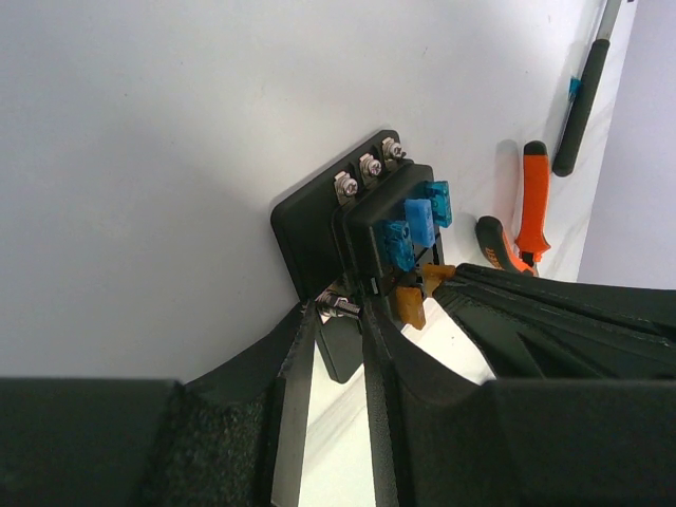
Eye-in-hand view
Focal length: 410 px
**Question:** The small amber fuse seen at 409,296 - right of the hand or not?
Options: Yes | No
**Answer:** Yes

